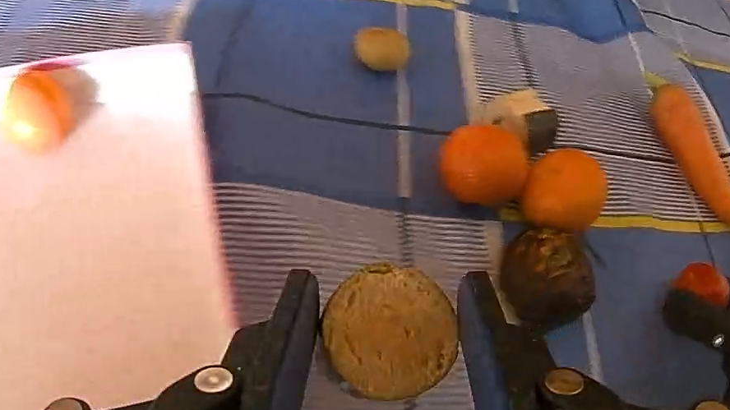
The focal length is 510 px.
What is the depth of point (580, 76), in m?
0.308
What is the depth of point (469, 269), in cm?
21.0
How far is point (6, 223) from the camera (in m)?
0.174
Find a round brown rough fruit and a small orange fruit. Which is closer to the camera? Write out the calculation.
Round brown rough fruit: at (387, 325), depth ≈ 10.8 cm
Small orange fruit: at (482, 158), depth ≈ 21.4 cm
Comparison: 10.8 < 21.4
Closer: round brown rough fruit
